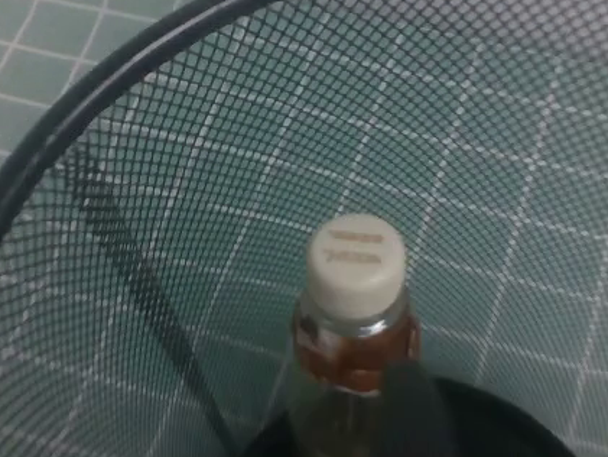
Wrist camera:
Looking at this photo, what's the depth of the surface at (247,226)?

60.4 cm

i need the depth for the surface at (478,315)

55.0 cm

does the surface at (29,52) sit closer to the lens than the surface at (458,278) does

no

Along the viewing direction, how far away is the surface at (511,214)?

58.5 cm

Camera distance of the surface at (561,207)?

58.3 cm

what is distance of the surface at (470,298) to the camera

55.5 cm

